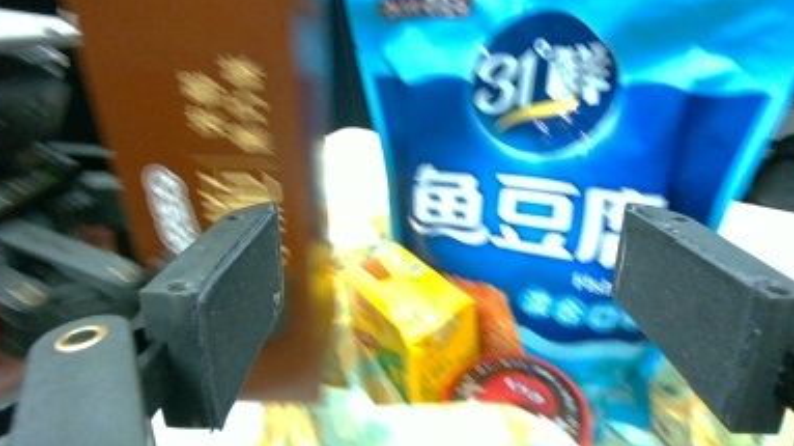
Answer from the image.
Was the camera aimed too far left to have the blue Fish tofu pouch centred?
(A) no (B) yes
Answer: B
If you stood in front of the camera, facing it, which way, left or right, would you turn your head to look straight at the blue Fish tofu pouch?
(A) right (B) left
Answer: B
Is the strip of image to the left of the box at pixel (x=202, y=54) narrower than the strip to its right?
(A) yes (B) no
Answer: A
